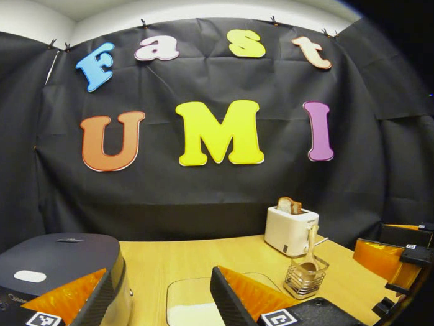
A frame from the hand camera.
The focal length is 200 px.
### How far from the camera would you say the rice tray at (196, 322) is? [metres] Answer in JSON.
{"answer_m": 0.250}

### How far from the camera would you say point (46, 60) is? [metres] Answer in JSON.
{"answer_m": 0.691}

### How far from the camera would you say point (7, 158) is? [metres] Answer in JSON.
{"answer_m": 0.499}

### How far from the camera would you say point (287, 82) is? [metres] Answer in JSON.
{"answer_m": 0.778}

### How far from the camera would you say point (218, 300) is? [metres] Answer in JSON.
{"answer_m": 0.109}

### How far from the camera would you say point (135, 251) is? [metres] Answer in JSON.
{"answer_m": 0.604}

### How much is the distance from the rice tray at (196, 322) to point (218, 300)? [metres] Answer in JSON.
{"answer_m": 0.258}

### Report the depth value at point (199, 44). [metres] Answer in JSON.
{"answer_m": 0.798}

